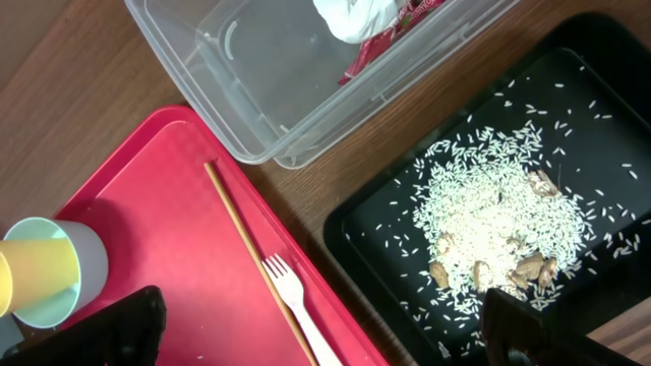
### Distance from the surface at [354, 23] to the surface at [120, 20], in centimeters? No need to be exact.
My estimate is 29 centimeters.

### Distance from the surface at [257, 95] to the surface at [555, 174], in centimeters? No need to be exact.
My estimate is 28 centimeters.

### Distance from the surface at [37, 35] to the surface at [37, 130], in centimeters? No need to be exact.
My estimate is 12 centimeters.

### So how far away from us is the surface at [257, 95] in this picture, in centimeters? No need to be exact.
The depth is 34 centimeters.

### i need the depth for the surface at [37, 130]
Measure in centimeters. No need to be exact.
I'd say 41 centimeters.

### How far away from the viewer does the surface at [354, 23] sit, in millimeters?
274 millimeters or so.

